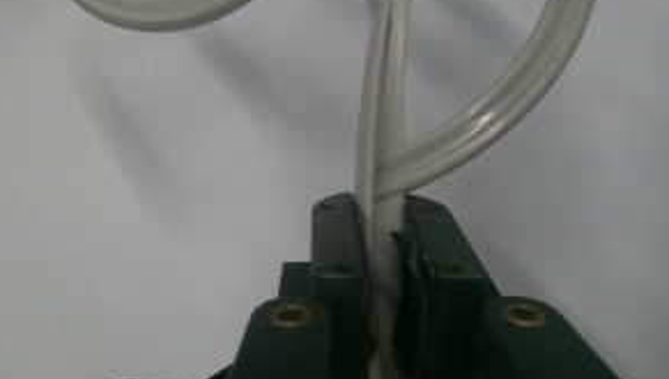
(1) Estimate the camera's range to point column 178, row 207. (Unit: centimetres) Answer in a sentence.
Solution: The depth of point column 178, row 207 is 15.8 centimetres.
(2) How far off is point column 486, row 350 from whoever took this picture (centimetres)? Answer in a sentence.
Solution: From the look of it, point column 486, row 350 is 6.9 centimetres from the camera.
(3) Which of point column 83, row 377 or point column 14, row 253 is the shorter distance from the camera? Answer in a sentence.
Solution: Measured from the camera, the closer of point column 83, row 377 and point column 14, row 253 is point column 83, row 377.
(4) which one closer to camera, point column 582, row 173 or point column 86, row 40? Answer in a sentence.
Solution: Of point column 582, row 173 and point column 86, row 40, the one in front from the camera's view is point column 582, row 173.
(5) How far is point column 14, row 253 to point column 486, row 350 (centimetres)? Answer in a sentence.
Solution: Taking depth into account, point column 14, row 253 and point column 486, row 350 are 15.7 centimetres apart.
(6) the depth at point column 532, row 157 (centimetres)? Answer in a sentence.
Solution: Point column 532, row 157 is at a depth of 14.3 centimetres.
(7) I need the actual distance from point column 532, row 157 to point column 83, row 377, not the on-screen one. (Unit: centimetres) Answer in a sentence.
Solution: The segment joining point column 532, row 157 and point column 83, row 377 has a length of 14.3 centimetres.
